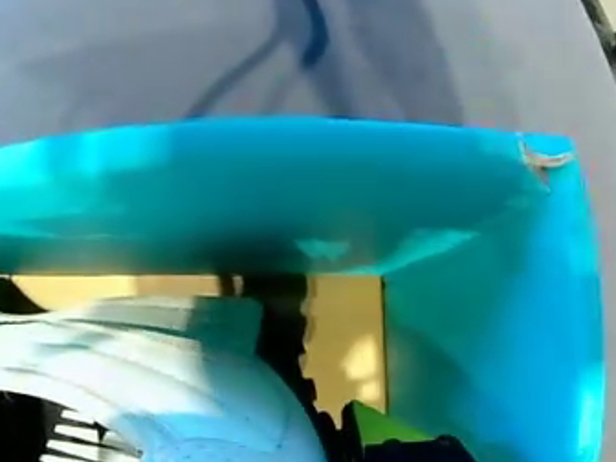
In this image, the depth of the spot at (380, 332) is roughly 18.5 cm.
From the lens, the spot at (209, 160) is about 5.8 cm away.
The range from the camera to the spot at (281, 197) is 7.5 cm.
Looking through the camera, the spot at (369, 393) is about 17.8 cm away.
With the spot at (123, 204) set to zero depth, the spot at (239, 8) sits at 15.2 cm.
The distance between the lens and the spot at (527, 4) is 25.1 cm.
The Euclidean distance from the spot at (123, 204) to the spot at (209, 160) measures 2.9 cm.
